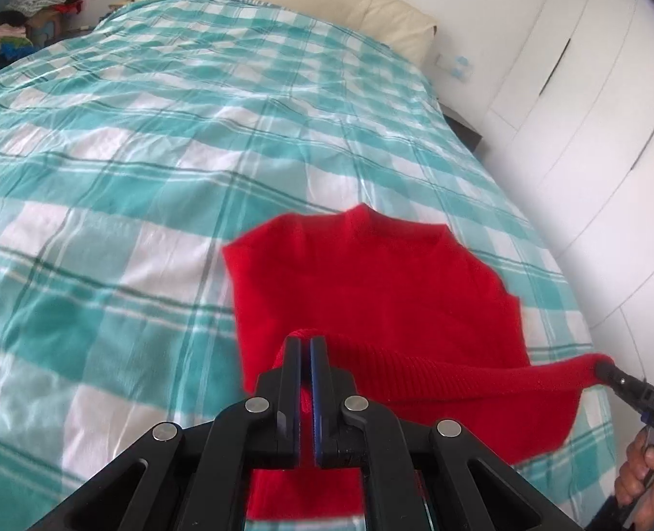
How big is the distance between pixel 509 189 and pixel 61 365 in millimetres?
1935

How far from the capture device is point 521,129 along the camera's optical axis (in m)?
1.395

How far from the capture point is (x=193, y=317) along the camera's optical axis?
9.25 inches

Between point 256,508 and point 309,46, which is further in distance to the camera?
point 309,46

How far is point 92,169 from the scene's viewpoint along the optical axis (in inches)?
10.74

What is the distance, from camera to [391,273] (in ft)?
1.094

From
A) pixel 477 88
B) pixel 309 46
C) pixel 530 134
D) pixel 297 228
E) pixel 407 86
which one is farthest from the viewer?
pixel 477 88

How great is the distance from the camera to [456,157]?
2.494 feet

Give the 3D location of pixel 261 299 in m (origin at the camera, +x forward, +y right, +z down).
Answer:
(0.246, -0.055, 0.029)

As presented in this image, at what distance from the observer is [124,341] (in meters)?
0.194

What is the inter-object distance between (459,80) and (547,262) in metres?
1.614

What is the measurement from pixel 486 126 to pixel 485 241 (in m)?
1.744

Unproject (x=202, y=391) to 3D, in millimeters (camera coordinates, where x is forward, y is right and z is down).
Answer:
(198, -93, 96)

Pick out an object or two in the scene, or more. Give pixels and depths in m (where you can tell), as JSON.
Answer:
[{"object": "small red knit sweater", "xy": [373, 280], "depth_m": 0.315}, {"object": "hem", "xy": [450, 373]}, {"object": "teal checked bedspread", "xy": [111, 179], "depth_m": 0.274}]

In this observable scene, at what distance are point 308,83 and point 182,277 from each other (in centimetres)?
77.3

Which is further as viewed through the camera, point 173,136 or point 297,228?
point 173,136

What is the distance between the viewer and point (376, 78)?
1094 mm

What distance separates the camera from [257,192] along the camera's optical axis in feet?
1.118
